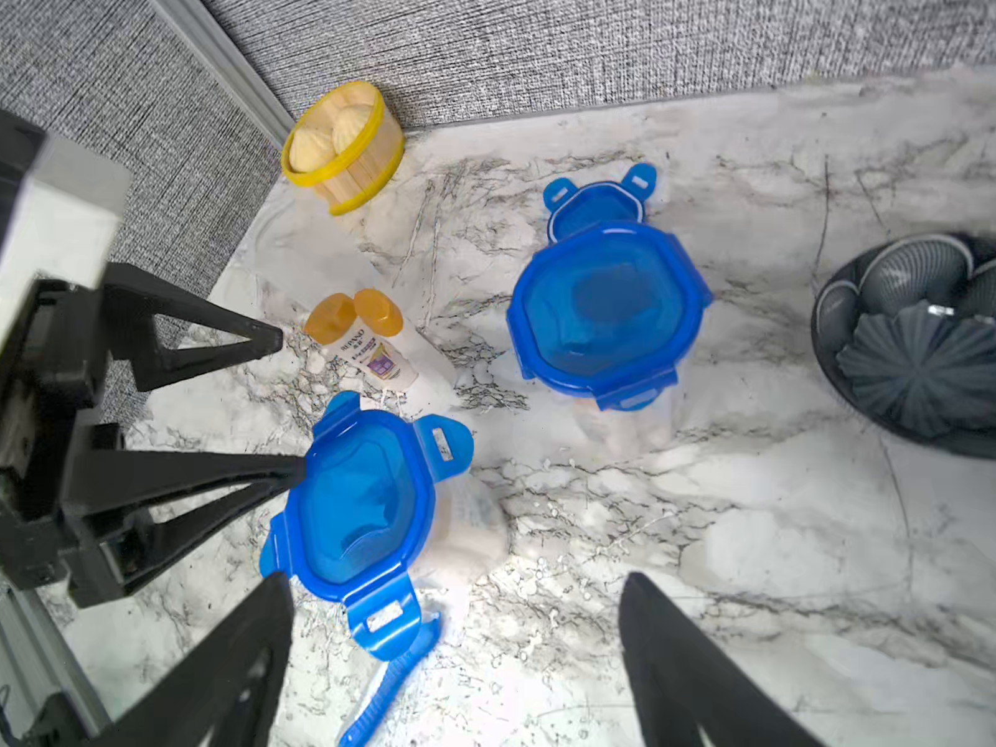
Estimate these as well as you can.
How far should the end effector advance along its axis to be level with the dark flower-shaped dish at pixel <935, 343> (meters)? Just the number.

0.158

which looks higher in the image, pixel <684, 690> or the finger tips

the finger tips

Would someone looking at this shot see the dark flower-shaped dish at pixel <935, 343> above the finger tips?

yes

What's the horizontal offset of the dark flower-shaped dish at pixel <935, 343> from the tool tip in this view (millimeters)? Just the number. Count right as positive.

273

